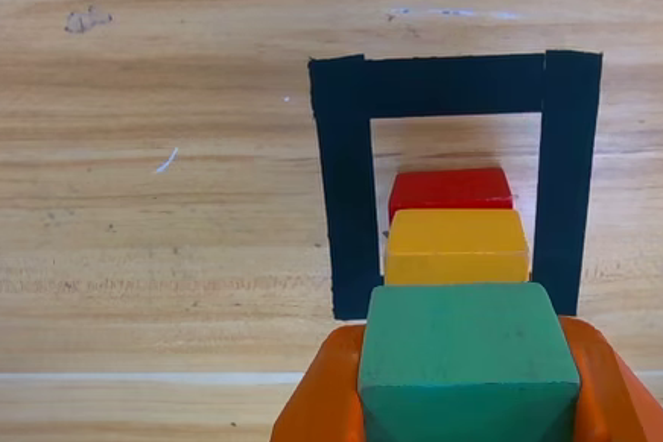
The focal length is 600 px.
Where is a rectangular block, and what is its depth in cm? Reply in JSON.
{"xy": [435, 245], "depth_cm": 16.2}
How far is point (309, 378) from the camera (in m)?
0.119
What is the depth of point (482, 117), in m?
0.217
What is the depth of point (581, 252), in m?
0.239
